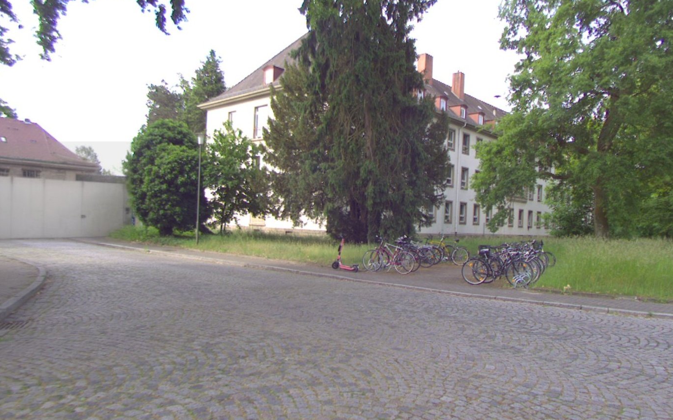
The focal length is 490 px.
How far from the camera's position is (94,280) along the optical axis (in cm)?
1145

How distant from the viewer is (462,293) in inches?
464

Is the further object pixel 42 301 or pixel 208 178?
pixel 208 178

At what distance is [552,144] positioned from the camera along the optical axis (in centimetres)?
3224

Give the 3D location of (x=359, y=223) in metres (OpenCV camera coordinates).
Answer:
(1.17, 0.64, 25.04)

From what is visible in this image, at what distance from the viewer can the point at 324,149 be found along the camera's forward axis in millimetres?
25307

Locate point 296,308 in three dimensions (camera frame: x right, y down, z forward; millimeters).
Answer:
(-679, 1626, 8376)

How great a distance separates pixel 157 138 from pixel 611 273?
2328 cm

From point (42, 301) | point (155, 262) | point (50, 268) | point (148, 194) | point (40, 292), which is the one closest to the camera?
point (42, 301)

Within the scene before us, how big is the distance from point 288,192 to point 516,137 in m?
15.7

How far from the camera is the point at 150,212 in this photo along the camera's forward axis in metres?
26.4

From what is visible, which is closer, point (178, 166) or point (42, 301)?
point (42, 301)

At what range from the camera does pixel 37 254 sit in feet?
60.6

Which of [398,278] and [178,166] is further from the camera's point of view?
[178,166]

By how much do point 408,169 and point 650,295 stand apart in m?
13.0

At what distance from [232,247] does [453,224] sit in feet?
103

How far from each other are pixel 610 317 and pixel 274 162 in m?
17.7

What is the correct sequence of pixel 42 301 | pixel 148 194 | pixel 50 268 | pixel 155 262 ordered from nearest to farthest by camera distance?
pixel 42 301
pixel 50 268
pixel 155 262
pixel 148 194

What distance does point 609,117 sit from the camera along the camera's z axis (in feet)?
109

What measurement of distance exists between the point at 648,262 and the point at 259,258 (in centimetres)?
1316

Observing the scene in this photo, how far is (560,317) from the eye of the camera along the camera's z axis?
8.37m

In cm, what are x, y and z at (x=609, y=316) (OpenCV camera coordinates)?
(491, 185, 873)

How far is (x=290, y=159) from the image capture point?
23.4 metres
